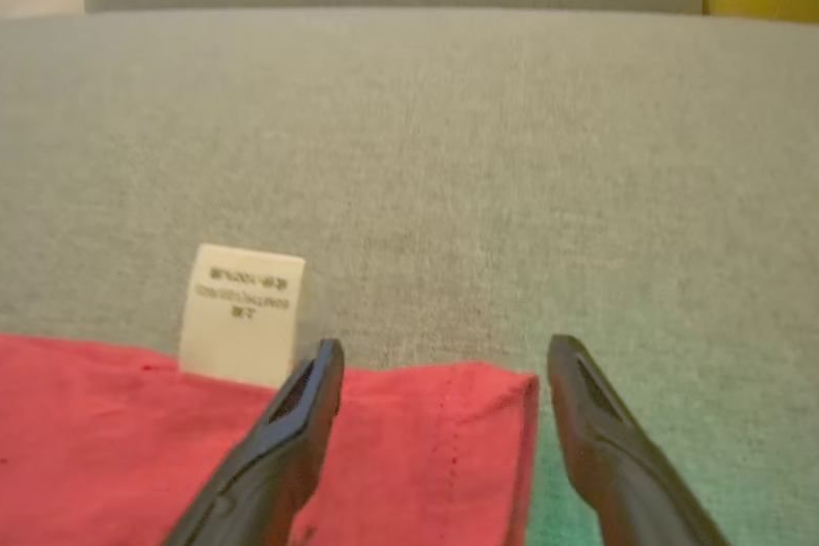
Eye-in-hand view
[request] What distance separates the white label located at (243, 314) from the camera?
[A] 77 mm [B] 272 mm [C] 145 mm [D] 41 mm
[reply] [C]
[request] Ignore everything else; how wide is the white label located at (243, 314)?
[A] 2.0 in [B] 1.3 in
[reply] [B]
